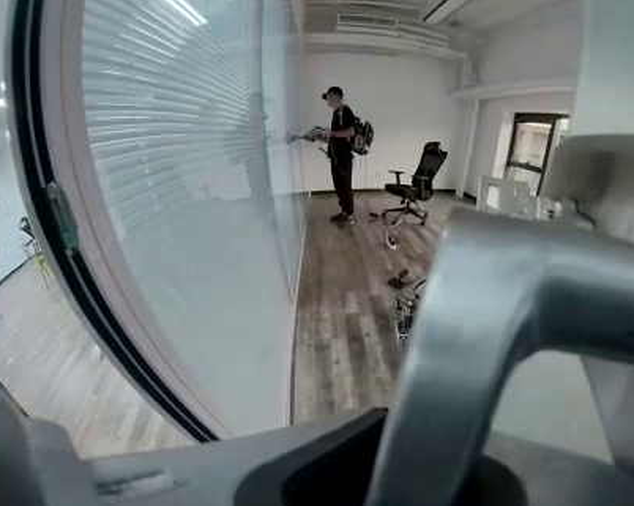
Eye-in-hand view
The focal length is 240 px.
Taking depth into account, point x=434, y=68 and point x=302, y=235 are 4.08 metres apart.
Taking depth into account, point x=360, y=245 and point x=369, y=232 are 0.39 metres apart.
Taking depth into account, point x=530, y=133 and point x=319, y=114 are 3.60 metres apart.
